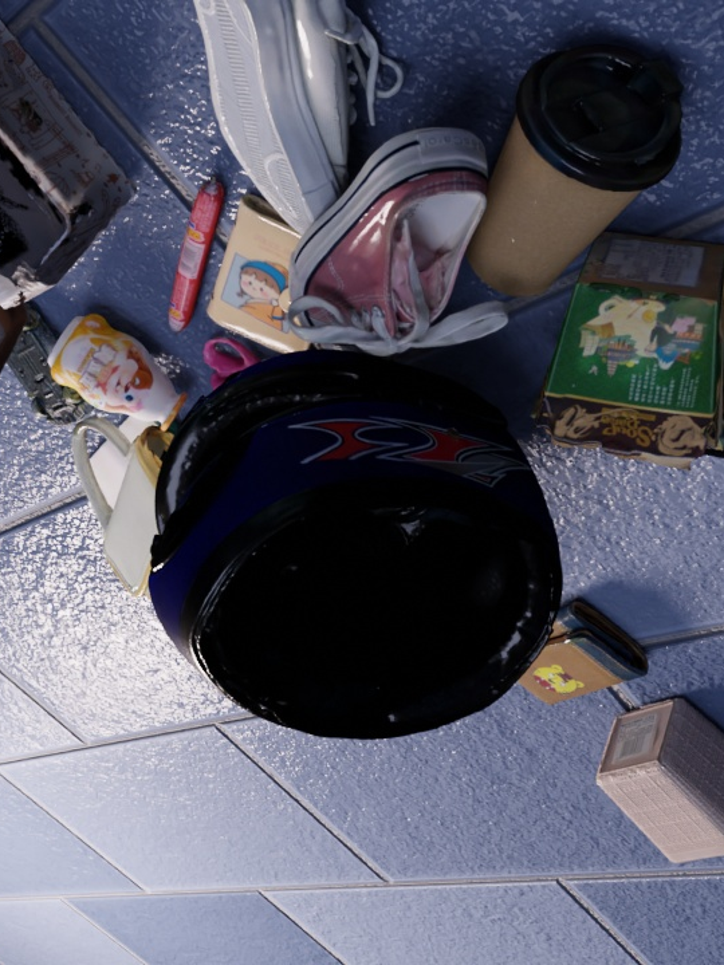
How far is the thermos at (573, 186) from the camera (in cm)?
69.3
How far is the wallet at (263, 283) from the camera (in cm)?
87.0
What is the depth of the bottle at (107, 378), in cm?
97.5
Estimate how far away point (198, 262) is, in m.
0.875
